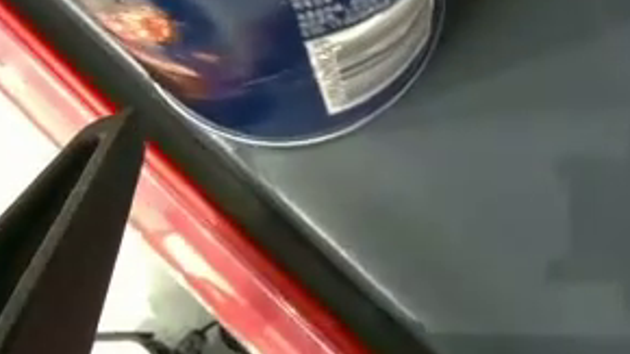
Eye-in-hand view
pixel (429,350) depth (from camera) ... 136 millimetres.
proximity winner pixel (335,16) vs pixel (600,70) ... Pixel (335,16).
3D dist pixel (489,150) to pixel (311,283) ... 45 millimetres.
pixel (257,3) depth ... 92 millimetres.
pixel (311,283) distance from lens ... 147 millimetres.
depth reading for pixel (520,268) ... 136 millimetres.
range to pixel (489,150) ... 142 millimetres.
